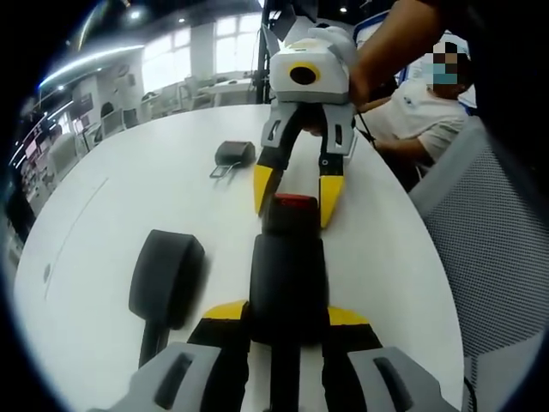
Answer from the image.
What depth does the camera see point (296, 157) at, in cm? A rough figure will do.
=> ~28 cm.
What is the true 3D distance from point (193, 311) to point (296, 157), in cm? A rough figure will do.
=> ~25 cm.
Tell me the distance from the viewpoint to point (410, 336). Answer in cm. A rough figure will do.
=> ~10 cm.
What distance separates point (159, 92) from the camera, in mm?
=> ~2672 mm.
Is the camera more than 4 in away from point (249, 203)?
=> Yes.
